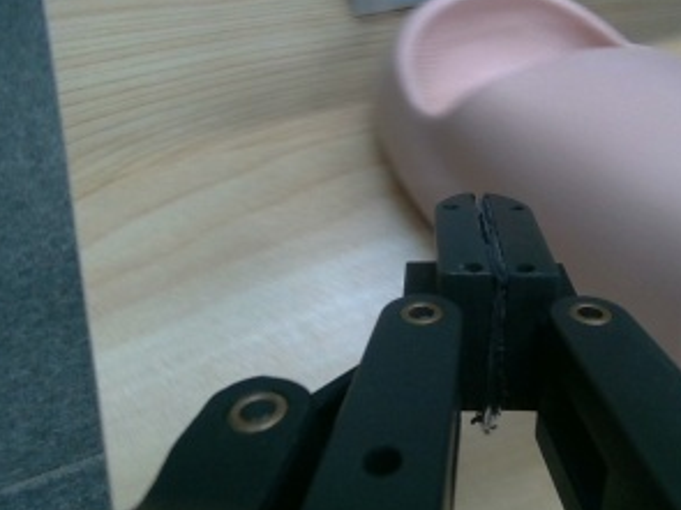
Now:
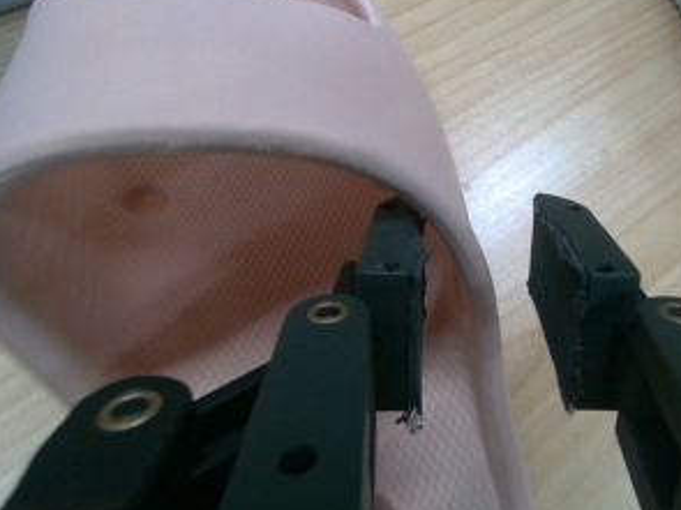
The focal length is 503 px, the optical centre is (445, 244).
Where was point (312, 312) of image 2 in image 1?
on the gripper
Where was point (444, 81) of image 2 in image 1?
out of view
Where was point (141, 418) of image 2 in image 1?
on the gripper
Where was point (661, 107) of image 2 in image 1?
out of view
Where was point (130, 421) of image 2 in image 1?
on the gripper
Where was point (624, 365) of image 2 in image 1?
on the gripper
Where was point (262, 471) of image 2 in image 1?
on the gripper
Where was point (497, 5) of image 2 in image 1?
out of view
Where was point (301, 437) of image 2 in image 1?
on the gripper
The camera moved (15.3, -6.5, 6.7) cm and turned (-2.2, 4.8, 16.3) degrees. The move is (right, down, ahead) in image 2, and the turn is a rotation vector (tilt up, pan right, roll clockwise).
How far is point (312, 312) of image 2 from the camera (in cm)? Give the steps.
In image 1: it moves with the camera, so can't triangulate
Depth ≈ 7.6 cm
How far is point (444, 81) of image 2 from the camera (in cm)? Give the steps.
In image 1: out of view, so can't triangulate
Depth ≈ 18.9 cm
